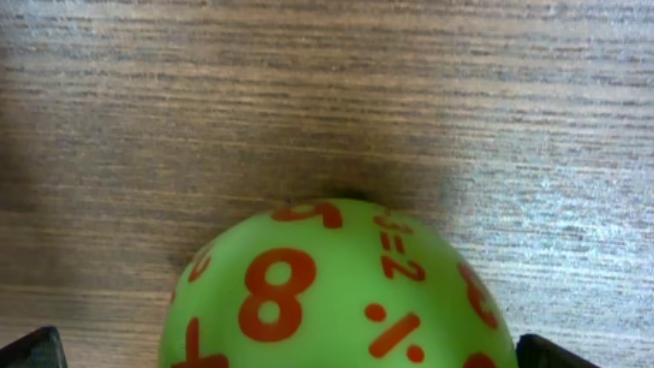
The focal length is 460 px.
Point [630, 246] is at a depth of 0.12 m.
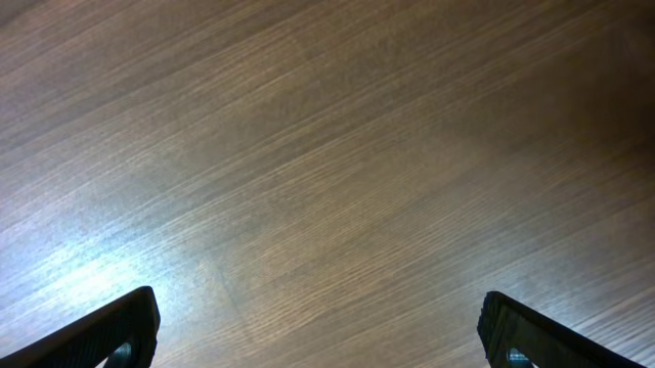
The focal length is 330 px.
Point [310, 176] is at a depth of 0.31 m.
